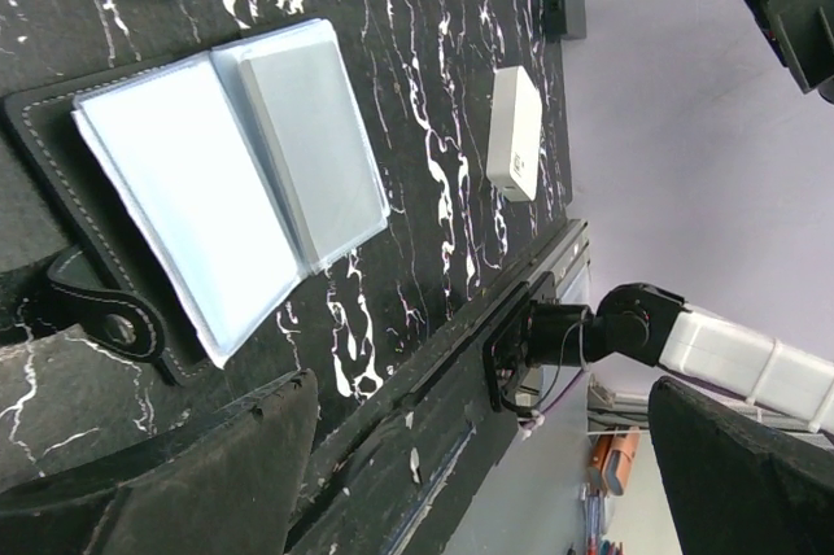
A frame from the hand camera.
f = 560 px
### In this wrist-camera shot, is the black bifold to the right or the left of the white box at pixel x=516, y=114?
left

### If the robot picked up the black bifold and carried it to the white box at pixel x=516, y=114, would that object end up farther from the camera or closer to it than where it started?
farther

